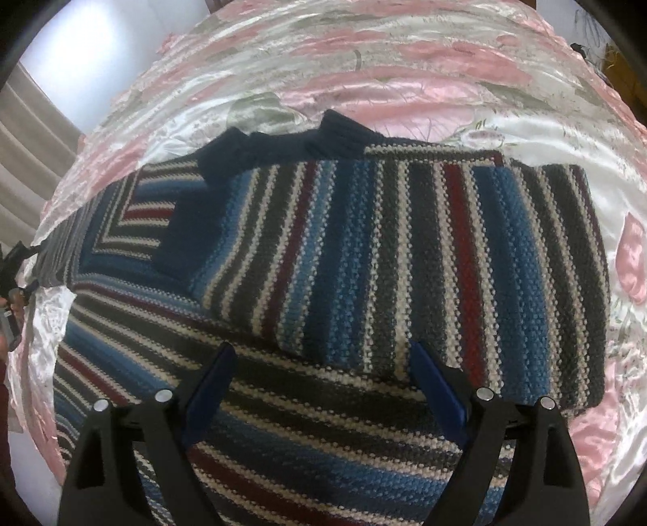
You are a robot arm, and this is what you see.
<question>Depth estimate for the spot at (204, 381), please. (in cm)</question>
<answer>Roughly 7.7cm.</answer>
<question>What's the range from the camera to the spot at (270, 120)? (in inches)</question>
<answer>It's roughly 9.0in from the lens.</answer>
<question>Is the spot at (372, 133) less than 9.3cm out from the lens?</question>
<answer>no</answer>
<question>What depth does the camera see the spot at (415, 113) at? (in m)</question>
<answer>About 0.186m from the camera.</answer>
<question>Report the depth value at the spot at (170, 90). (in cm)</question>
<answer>Its depth is about 35.6cm.</answer>
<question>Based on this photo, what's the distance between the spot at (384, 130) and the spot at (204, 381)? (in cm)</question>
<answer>Looks like 22.3cm.</answer>
